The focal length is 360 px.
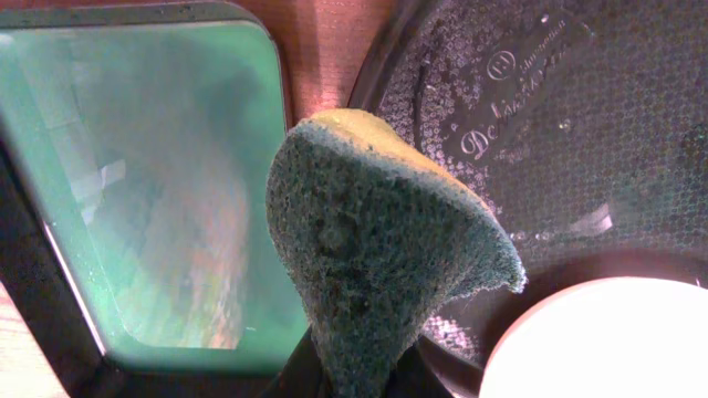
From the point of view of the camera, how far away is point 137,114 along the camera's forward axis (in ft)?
0.668

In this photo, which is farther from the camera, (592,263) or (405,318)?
(592,263)

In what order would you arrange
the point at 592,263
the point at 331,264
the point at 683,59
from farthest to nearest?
1. the point at 592,263
2. the point at 683,59
3. the point at 331,264

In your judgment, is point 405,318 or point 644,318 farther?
point 644,318

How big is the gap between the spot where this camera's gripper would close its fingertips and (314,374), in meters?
0.026

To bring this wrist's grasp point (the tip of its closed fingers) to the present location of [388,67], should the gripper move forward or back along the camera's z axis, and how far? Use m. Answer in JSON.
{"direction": "forward", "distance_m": 0.088}

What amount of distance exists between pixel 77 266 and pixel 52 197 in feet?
0.180

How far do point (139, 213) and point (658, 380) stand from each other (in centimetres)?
37.7

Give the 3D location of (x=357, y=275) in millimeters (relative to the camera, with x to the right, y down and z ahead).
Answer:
(0, 14, 67)

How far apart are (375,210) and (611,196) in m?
0.205

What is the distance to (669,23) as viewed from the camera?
6.61 inches

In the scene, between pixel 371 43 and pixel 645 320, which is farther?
pixel 645 320

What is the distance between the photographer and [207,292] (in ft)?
0.850

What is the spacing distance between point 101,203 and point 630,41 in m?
0.314

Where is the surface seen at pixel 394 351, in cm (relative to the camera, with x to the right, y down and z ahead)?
(0.7, 3.0, 7.0)

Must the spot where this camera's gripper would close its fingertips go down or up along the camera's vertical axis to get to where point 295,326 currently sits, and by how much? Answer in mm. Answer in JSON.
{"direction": "down", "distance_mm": 61}

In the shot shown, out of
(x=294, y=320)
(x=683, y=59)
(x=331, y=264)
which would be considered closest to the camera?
(x=331, y=264)

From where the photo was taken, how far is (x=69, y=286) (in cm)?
25.3

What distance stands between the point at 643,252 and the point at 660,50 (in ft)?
0.397

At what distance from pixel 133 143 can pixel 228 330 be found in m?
0.151

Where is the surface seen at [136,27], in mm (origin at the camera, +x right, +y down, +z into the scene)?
(-113, -88, 182)

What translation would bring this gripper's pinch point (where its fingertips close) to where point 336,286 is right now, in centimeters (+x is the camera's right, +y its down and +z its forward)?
(-0.3, -1.7, -2.7)

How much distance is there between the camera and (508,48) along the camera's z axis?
0.581ft

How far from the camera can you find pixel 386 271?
6.6 cm

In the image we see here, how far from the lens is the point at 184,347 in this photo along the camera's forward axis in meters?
0.286

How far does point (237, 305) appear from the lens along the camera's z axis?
26.3 cm

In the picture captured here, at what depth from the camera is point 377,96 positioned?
7.42 inches
